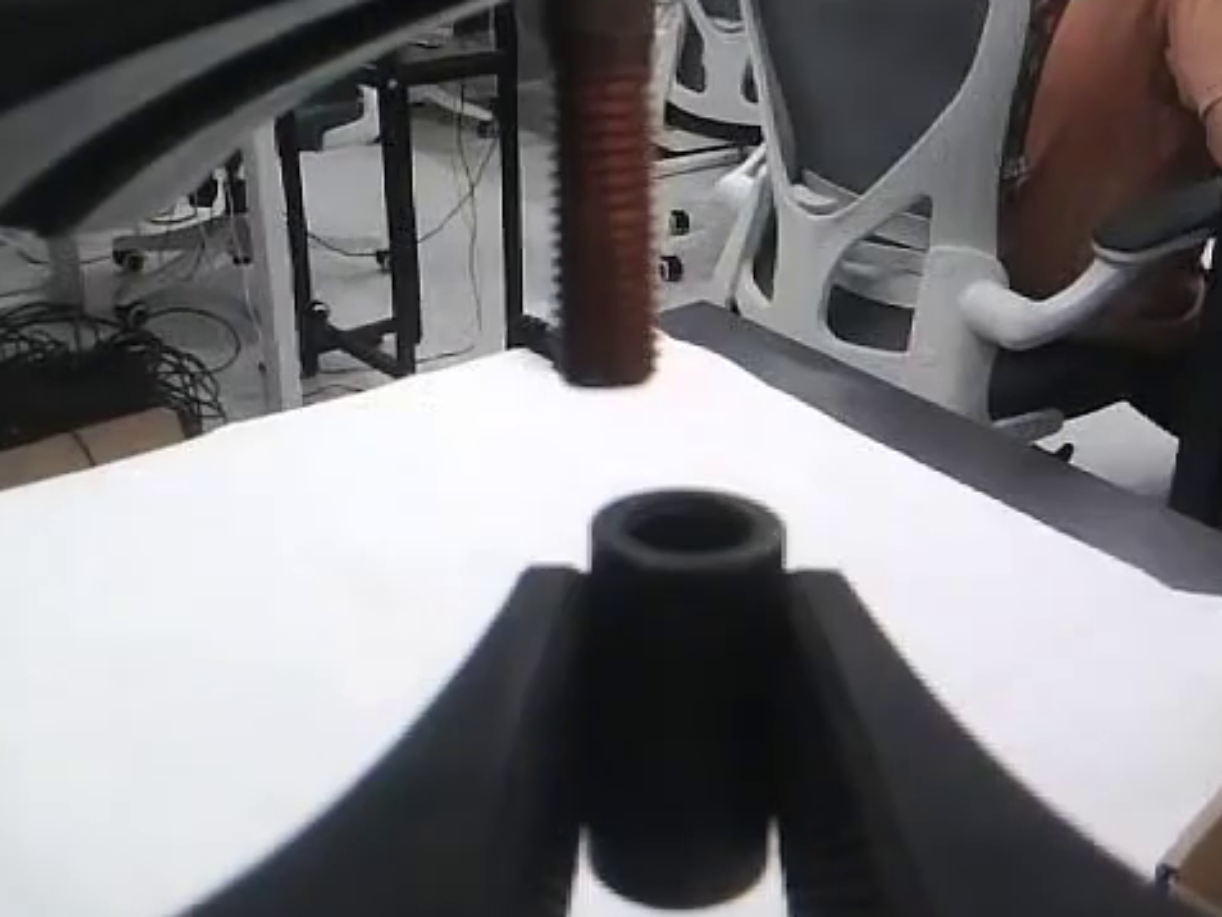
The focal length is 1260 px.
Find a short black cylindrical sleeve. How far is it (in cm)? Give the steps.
Pixel: (685, 692)
Edges: (672, 908), (687, 493)
Size in the image = sqrt((687 - 672)^2 + (908 - 493)^2) = 415 px
Actual size: about 3.6 cm
Distance from the camera = focal length * actual size / size in the image = 1260 * 3.6 / 415 = 10.9 cm
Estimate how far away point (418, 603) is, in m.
0.555
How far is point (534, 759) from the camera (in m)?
0.086
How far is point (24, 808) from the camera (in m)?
0.439
